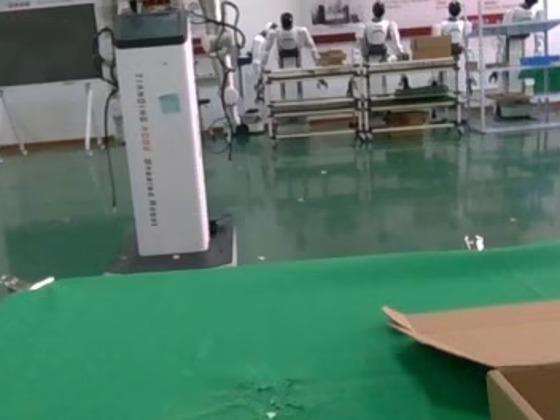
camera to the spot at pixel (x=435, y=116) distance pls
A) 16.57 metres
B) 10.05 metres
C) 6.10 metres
C)
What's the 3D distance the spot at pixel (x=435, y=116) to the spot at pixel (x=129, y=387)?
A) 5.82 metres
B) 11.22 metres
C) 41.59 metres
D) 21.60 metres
A)
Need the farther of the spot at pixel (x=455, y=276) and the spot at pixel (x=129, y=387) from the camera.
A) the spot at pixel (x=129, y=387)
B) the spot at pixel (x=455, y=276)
B)
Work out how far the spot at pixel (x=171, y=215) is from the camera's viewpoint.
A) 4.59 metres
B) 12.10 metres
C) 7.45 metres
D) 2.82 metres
D)
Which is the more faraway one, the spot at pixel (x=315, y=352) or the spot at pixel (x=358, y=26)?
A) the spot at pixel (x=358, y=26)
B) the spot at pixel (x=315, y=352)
A)
